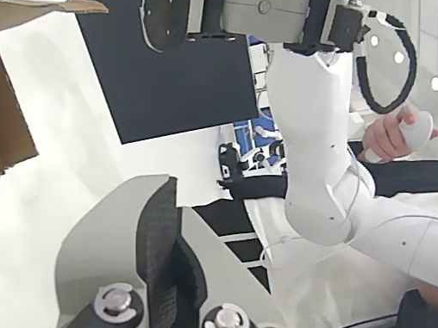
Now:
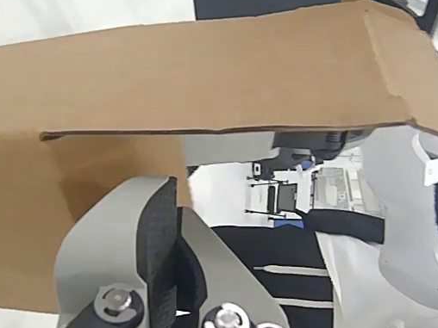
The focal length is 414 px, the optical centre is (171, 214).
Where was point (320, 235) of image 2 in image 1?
[249, 202]
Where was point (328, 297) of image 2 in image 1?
[261, 254]
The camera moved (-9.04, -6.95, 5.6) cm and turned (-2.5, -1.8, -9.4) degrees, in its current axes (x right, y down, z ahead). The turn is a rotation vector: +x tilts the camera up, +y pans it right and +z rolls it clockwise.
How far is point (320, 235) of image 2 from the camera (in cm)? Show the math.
Same point in image 1: (249, 202)
Lens distortion: small
With the camera's turn undone = (249, 202) rotated by (2.5, 1.8, 9.4) degrees = (265, 198)
Shift in x = 265 - 320 = -55 px
Pixels from centre = 265 - 171 = 94 px
Depth = (focal length * move right - pixels from centre * move ahead) / shift = (414 * (-9.04) - 94 * 5.6) / (-55) = (-3742.56 - 526.4) / (-55) = -4268.96 / (-55) = 77.6 cm
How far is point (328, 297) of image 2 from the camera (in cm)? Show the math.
Same point in image 1: (261, 254)
Lens distortion: small
With the camera's turn undone = (261, 254) rotated by (2.5, 1.8, 9.4) degrees = (268, 251)
Shift in x = 268 - 328 = -60 px
Pixels from centre = 268 - 171 = 97 px
Depth = (focal length * move right - pixels from centre * move ahead) / shift = (414 * (-9.04) - 97 * 5.6) / (-60) = (-3742.56 - 543.2) / (-60) = -4285.76 / (-60) = 71.4 cm
